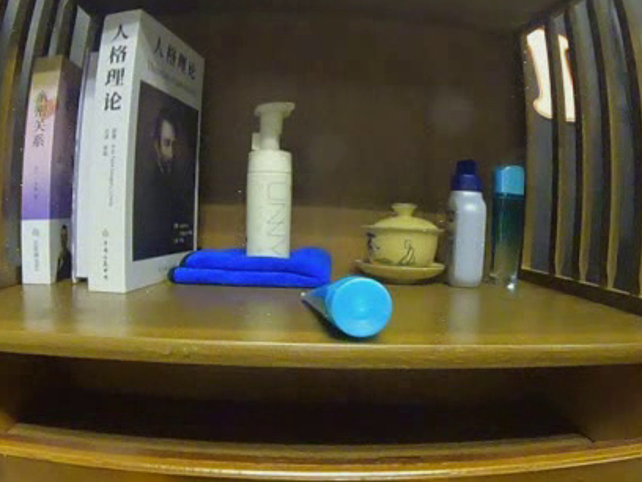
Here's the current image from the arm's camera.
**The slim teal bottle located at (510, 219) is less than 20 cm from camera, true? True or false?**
False

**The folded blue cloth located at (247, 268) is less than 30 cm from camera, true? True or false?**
False

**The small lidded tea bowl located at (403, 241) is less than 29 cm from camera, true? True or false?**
False

